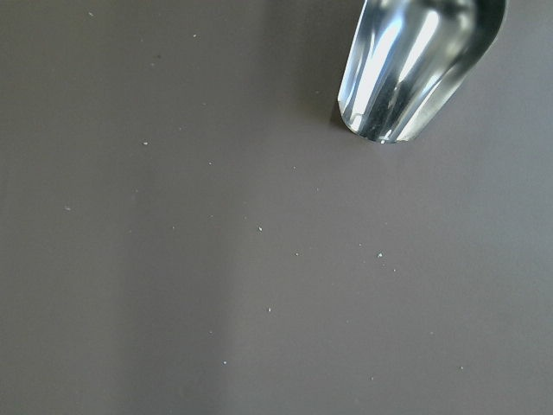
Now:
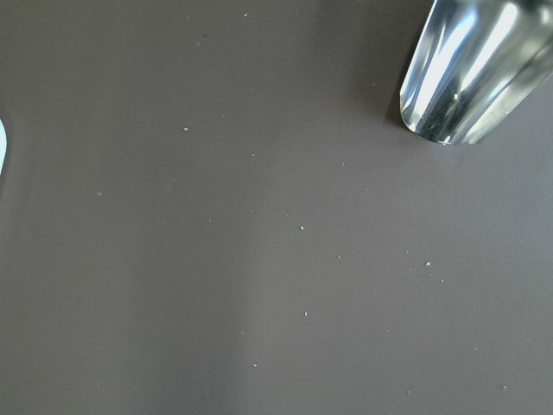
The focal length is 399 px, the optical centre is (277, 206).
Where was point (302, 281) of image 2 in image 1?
[264, 279]
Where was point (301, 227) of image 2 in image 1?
[260, 228]
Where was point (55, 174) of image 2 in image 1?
[26, 193]
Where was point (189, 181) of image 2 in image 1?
[152, 192]
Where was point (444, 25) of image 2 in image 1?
[373, 32]
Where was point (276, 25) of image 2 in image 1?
[223, 43]
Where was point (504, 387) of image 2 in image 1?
[462, 368]
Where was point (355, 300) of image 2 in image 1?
[315, 294]
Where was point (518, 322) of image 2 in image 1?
[470, 305]
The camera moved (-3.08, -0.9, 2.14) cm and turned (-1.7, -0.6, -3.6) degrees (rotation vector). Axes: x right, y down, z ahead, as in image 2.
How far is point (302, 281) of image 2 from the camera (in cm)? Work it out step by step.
In image 1: (264, 279)
Lens distortion: small
With the camera's turn undone = (264, 279) rotated by (1.7, 0.6, 3.6) degrees = (264, 266)
Parallax in x = 264 - 302 = -38 px
Pixels from centre = 264 - 277 = -13 px
Depth = (focal length * move right - pixels from centre * move ahead) / parallax = (399 * (-3.08) - (-13) * 2.14) / (-38) = (-1228.92 - (-27.82)) / (-38) = -1201.1 / (-38) = 31.6 cm
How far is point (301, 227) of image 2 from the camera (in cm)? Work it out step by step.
In image 1: (260, 228)
Lens distortion: small
With the camera's turn undone = (260, 228) rotated by (1.7, 0.6, 3.6) degrees = (263, 215)
Parallax in x = 263 - 301 = -38 px
Pixels from centre = 263 - 277 = -14 px
Depth = (focal length * move right - pixels from centre * move ahead) / parallax = (399 * (-3.08) - (-14) * 2.14) / (-38) = (-1228.92 - (-29.96)) / (-38) = -1198.96 / (-38) = 31.6 cm
